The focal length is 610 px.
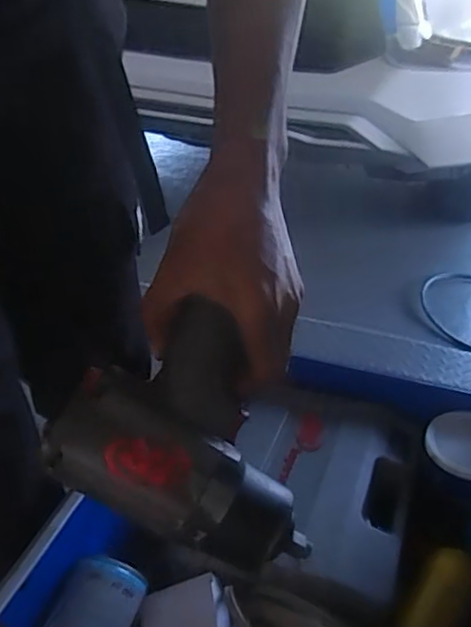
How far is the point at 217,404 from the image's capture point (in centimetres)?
40.1

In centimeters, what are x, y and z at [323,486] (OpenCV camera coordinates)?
(9.0, 17.7, 59.9)

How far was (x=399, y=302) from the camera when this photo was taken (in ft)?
6.39

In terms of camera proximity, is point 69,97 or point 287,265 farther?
point 69,97

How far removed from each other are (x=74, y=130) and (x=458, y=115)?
1.43m

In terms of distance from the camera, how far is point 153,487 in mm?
358

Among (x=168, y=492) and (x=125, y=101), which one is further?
(x=125, y=101)

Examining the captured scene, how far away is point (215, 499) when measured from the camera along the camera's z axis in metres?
0.36

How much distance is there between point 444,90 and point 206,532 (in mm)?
1665

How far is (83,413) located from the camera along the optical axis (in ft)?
1.19

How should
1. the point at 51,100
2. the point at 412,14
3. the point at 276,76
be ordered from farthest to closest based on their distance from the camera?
the point at 412,14
the point at 51,100
the point at 276,76

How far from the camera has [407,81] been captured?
1764mm

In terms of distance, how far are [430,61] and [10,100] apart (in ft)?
5.17

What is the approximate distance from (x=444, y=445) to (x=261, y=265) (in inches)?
14.70

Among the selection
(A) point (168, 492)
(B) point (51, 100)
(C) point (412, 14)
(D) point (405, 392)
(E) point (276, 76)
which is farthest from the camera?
(C) point (412, 14)

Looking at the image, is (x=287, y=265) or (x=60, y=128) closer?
(x=287, y=265)

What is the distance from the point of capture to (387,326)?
1.90 metres

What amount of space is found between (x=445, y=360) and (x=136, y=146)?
1.17 m

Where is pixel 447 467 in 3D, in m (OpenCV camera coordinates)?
(0.231, 0.167, 0.627)

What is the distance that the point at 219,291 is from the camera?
15.38 inches

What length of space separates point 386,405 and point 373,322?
4.057 ft

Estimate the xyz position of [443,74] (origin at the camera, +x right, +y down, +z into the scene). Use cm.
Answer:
(57.7, -64.7, 174.1)

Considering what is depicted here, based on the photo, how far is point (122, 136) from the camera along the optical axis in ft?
1.78
